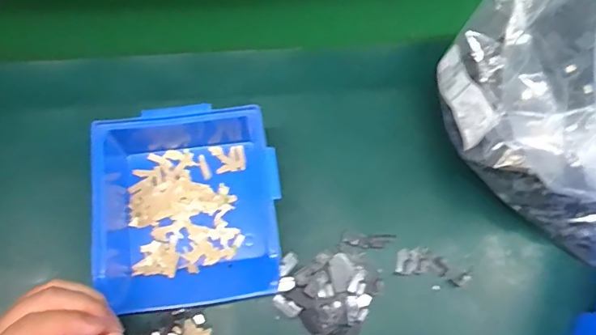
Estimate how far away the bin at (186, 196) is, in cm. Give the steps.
Opposite edges: (185, 106), (185, 307)
Actual span ≈ 15.1 cm
Apparent span = 307 - 106 = 201 px
Focal length ≈ 490 px
Distance = focal length · actual span / apparent span = 490 · 15.1 / 201 = 36.8 cm
